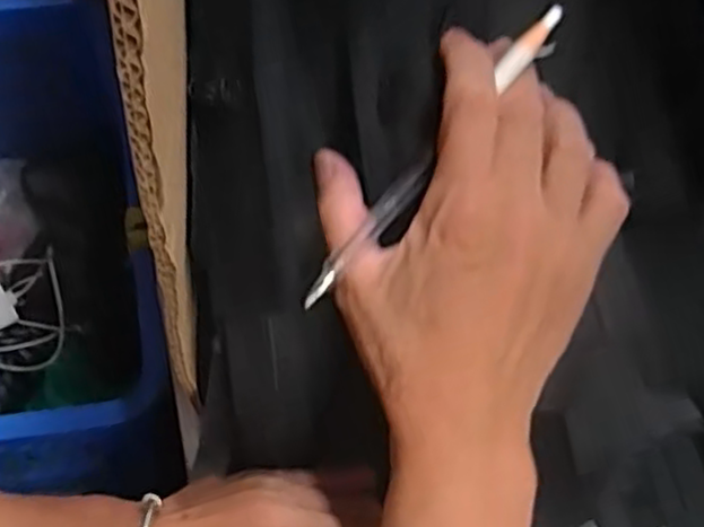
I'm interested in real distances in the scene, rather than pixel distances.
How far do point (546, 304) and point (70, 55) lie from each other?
61.6 cm

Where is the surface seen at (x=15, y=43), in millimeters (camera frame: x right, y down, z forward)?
(-311, -200, 755)

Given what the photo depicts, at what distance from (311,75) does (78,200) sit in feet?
1.637

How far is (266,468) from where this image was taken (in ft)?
1.224

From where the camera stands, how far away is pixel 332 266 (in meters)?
0.317

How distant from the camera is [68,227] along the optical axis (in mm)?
780

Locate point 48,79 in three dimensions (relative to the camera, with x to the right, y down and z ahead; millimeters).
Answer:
(-299, -177, 802)

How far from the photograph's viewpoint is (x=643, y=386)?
36.0 centimetres

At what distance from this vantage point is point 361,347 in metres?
0.318

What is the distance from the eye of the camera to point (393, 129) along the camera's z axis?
0.339 m

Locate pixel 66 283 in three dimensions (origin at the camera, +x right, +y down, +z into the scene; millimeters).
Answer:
(-275, 21, 765)

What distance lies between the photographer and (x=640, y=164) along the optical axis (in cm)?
36.0

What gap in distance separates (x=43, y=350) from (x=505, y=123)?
0.558 m

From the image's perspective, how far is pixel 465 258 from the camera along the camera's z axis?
0.995 ft

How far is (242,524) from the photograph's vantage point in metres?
0.337

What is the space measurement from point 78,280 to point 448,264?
0.552 m

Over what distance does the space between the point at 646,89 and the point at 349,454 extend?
202mm
